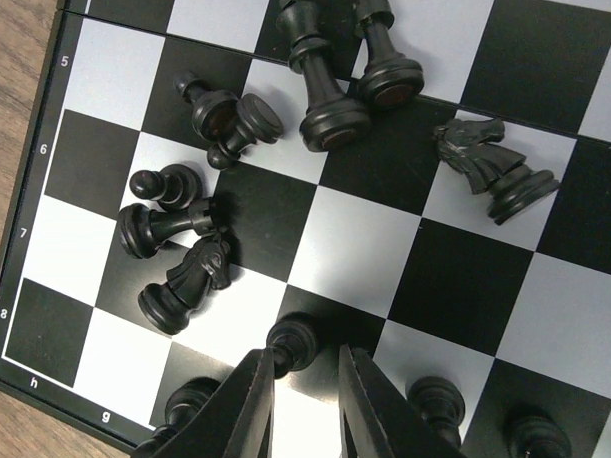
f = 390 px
**Question:** Verify: pixel (117, 280) has smaller depth from the camera than pixel (465, 422). Reply YES or NO.
**Answer:** NO

**Question:** Which of these two is further from the camera: pixel (578, 413), pixel (99, 334)?
**Answer:** pixel (99, 334)

**Question:** Determine the distance from pixel (465, 422) to pixel (164, 268). (in centimeters)
**Answer:** 10.3 cm

**Question:** How far off is pixel (335, 11) from whoever took this picture (centimeters)?
**Answer:** 11.5 cm

**Question:** Please tell me the depth of pixel (164, 268) as seen from the camera. (in centimeters)
**Answer:** 12.8 cm

**Question:** dist pixel (335, 11) to pixel (578, 413) (centimeters)?
**Answer:** 13.2 cm

**Question:** For this image, determine the depth of pixel (321, 402). (in centimeters)
**Answer:** 11.9 cm

